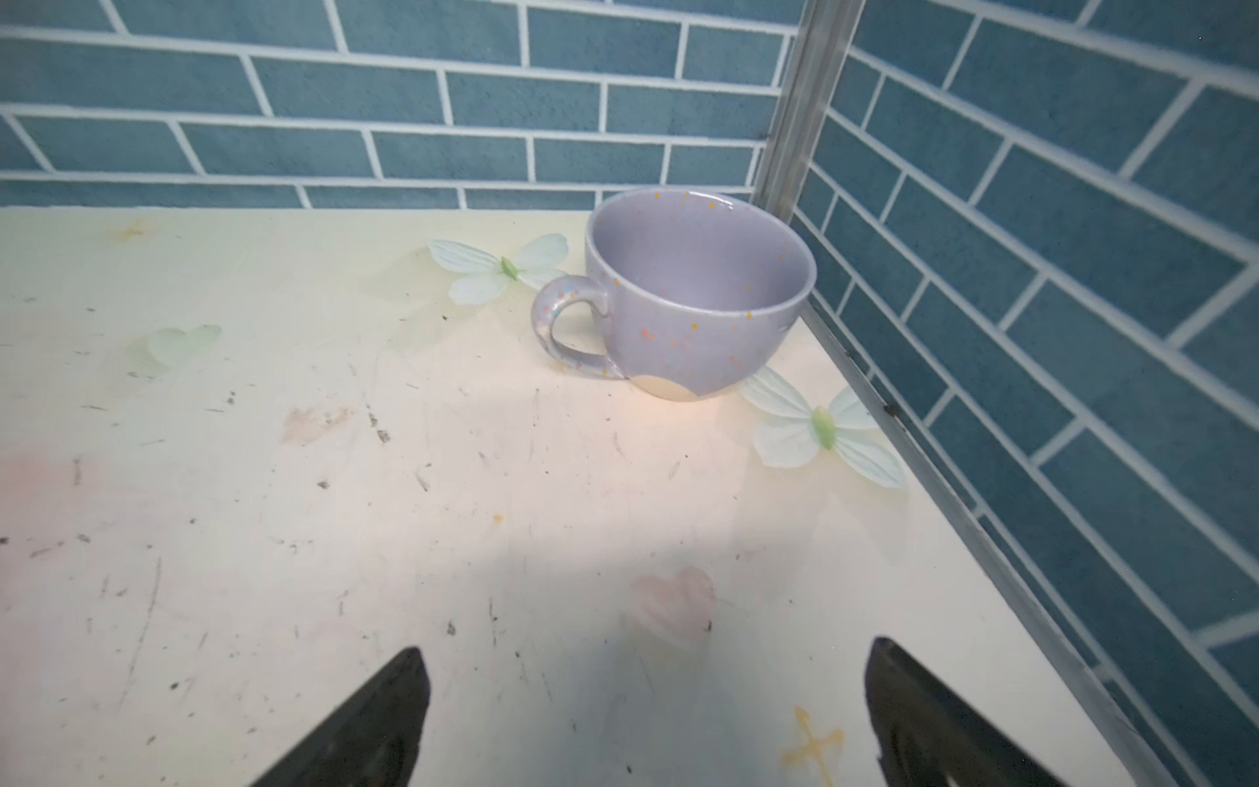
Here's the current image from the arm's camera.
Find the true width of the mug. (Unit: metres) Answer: 0.102
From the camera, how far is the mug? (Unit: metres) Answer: 0.289
